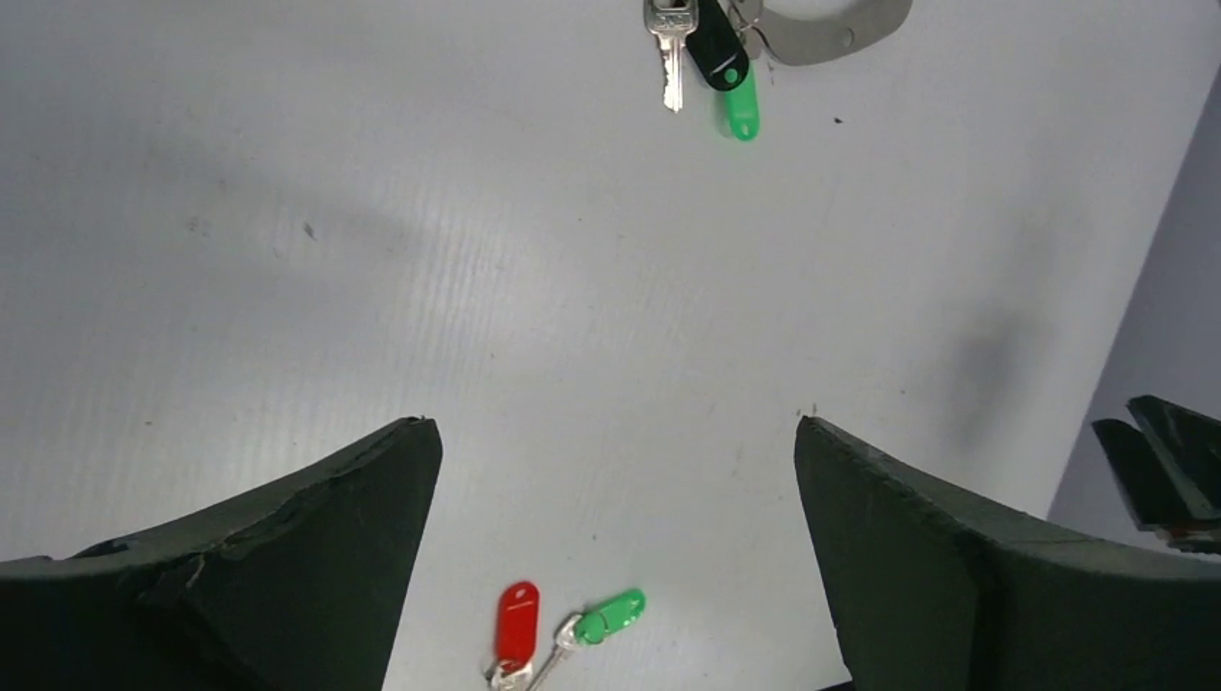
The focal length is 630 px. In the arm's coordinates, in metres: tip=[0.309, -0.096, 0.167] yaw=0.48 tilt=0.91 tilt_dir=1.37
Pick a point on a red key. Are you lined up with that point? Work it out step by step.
Red key: pixel (519, 601)
Going straight down, the gripper lands at: (402, 337)
Offset right in the image ≈ 0.051 m
Offset up in the image ≈ -0.146 m
Image right, in the arm's axes = (cos(yaw), sin(yaw)) = (cos(0.48), sin(0.48)) = (0.887, 0.462)
Image up, in the arm's axes = (-sin(yaw), cos(yaw)) = (-0.462, 0.887)
Move = offset right · image right + offset up · image up = 0.051 · (0.887, 0.462) + (-0.146) · (-0.462, 0.887) = (0.113, -0.106) m
Target = tip + move = (0.309, -0.096) + (0.113, -0.106) = (0.422, -0.202) m
Distance to move = √(0.113² + (-0.106)²) = 0.155 m
Lined up (within 0.02 m)? 0.155 ≥ 0.02, so no
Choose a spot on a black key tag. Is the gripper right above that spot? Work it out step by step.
Black key tag: pixel (714, 46)
Going straight down, the gripper lands at: (402, 337)
Offset right in the image ≈ 0.149 m
Offset up in the image ≈ 0.128 m
Image right, in the arm's axes = (cos(yaw), sin(yaw)) = (cos(0.48), sin(0.48)) = (0.887, 0.462)
Image up, in the arm's axes = (-sin(yaw), cos(yaw)) = (-0.462, 0.887)
Move = offset right · image right + offset up · image up = 0.149 · (0.887, 0.462) + 0.128 · (-0.462, 0.887) = (0.073, 0.182) m
Target = tip + move = (0.309, -0.096) + (0.073, 0.182) = (0.382, 0.086) m
Distance to move = √(0.073² + 0.182²) = 0.196 m
Lined up (within 0.02 m)? 0.196 ≥ 0.02, so no
